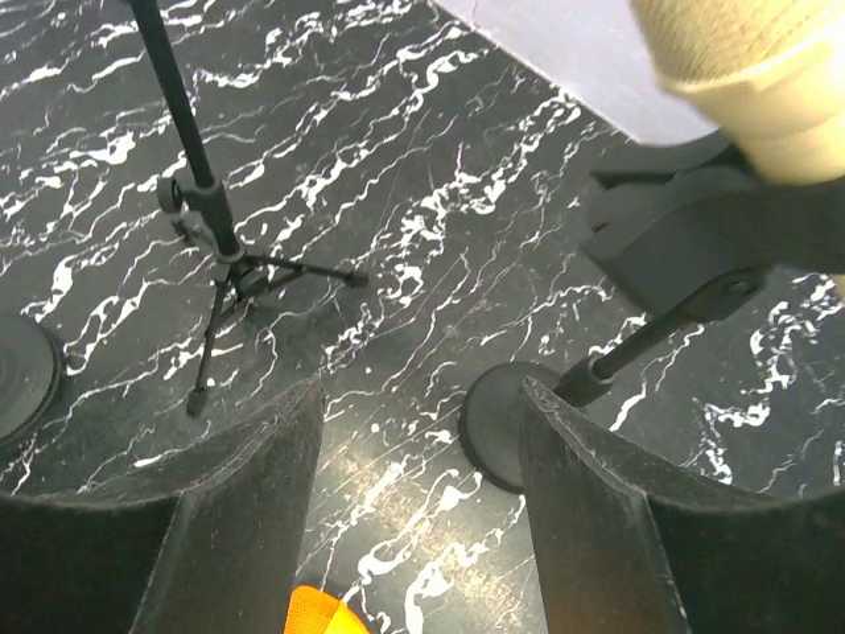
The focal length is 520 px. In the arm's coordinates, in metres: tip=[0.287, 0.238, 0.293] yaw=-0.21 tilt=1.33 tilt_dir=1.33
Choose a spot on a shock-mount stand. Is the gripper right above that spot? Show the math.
Shock-mount stand: at (691, 231)
Where the gripper would land: (373, 510)
Offset right in the picture ≈ 0.084 m
Offset up in the picture ≈ 0.049 m
Picture right, in the arm's axes = (cos(yaw), sin(yaw)) = (cos(-0.21), sin(-0.21)) = (0.978, -0.208)
Picture up, in the arm's axes = (-sin(yaw), cos(yaw)) = (0.208, 0.978)
Move = offset right * picture right + offset up * picture up = 0.084 * (0.978, -0.208) + 0.049 * (0.208, 0.978) = (0.092, 0.030) m
New position = tip + move = (0.287, 0.238) + (0.092, 0.030) = (0.379, 0.268) m
Length of the move = sqrt(0.092^2 + 0.030^2) = 0.097 m
Lined up (within 0.02 m)? 0.097 >= 0.02, so no
